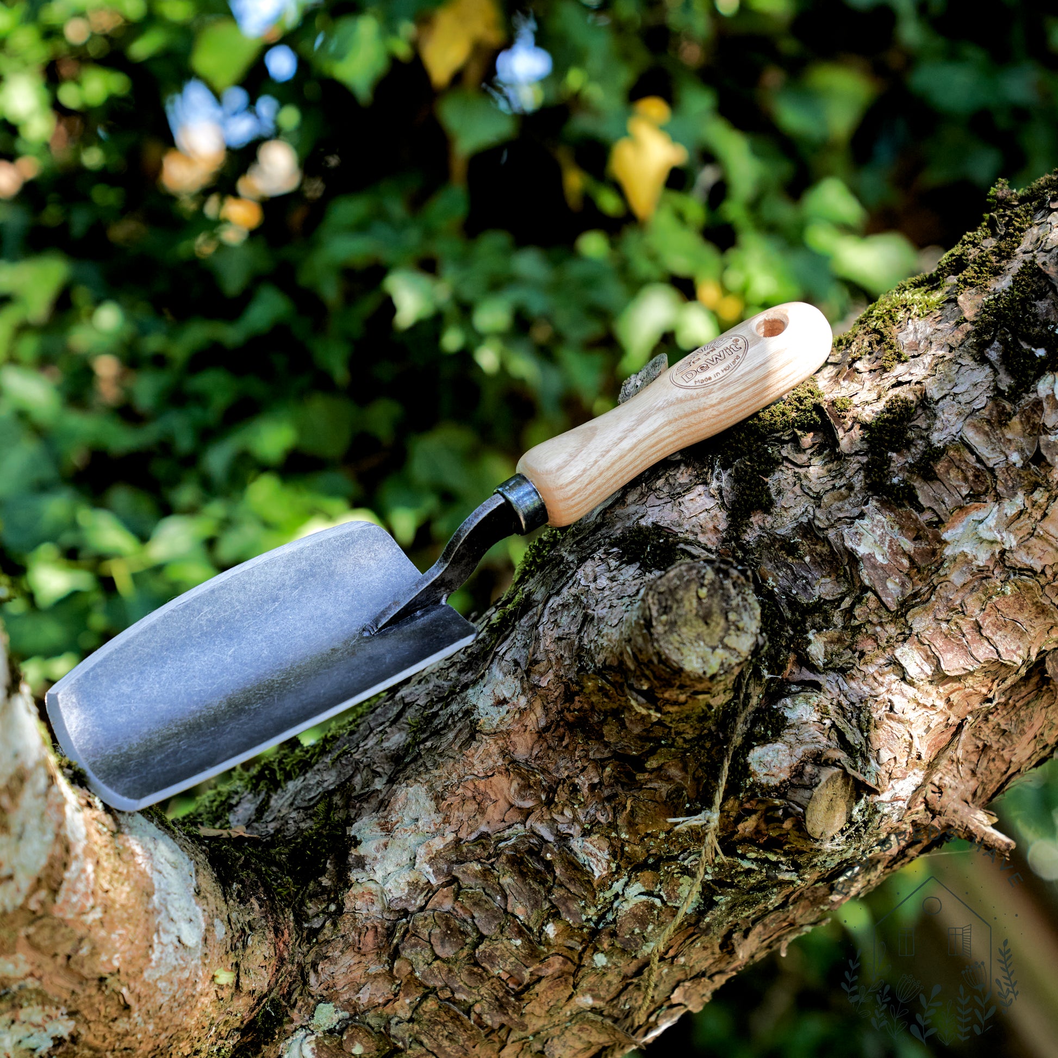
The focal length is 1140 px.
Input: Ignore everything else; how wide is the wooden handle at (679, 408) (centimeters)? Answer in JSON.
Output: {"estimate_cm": 2.7}
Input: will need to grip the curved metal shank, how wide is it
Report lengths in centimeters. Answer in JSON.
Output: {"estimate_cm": 1.4}
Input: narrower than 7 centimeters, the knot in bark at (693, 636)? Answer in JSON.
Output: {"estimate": true}
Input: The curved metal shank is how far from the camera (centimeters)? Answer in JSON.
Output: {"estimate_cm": 43.7}
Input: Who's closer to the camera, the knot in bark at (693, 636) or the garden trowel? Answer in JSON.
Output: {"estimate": "knot in bark"}
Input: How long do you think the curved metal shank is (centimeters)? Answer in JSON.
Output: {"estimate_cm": 8.5}
